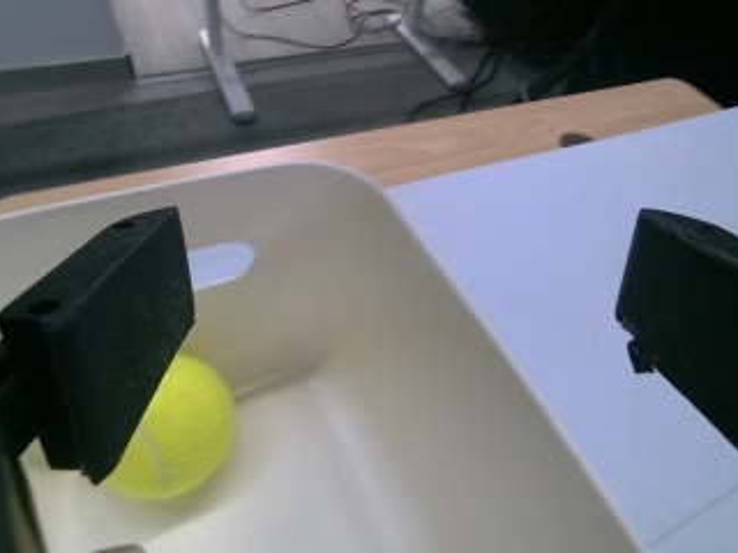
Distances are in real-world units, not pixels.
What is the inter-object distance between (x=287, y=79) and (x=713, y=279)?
5.841ft

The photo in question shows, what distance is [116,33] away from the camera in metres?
1.499

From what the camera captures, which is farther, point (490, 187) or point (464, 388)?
point (490, 187)

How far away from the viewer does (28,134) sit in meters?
1.352

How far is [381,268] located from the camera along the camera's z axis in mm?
208

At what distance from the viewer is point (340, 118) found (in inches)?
62.73

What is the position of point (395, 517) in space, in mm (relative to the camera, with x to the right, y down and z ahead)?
(13, 120, 247)

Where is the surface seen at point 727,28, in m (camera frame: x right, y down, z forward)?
(0.879, -0.608, 1.209)

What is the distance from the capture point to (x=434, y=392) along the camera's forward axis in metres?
0.200

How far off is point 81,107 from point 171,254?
1.658m

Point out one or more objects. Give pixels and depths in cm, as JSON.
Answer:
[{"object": "yellow tennis ball", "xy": [171, 443], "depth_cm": 21.6}, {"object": "cream bin", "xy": [439, 381], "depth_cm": 19.5}]

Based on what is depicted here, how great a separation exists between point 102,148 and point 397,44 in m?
1.177

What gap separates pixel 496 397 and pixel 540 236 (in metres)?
0.270

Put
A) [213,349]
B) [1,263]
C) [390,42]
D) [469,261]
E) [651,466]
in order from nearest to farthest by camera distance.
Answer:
[1,263] → [213,349] → [651,466] → [469,261] → [390,42]

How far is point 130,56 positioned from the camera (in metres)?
1.538

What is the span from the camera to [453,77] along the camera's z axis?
179.6 centimetres

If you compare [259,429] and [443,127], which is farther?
[443,127]

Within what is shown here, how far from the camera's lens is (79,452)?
0.223 feet
